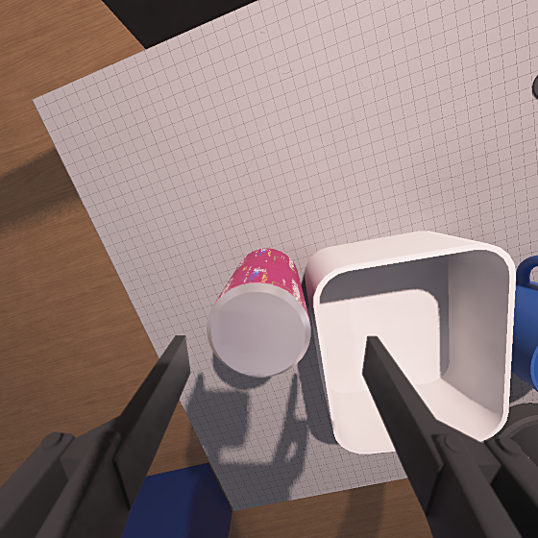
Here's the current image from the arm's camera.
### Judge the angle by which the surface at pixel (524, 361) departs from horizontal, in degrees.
89

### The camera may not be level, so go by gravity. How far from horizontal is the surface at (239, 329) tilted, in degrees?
0

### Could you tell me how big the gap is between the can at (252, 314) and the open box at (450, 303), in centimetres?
0.7

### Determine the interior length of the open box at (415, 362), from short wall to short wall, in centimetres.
17.2

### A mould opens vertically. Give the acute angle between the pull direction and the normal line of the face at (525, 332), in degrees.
89

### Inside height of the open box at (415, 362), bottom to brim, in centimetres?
7.2

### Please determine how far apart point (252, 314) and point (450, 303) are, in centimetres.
22.8

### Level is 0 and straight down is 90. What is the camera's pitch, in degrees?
75

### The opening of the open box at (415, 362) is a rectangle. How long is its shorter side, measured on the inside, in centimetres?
13.9

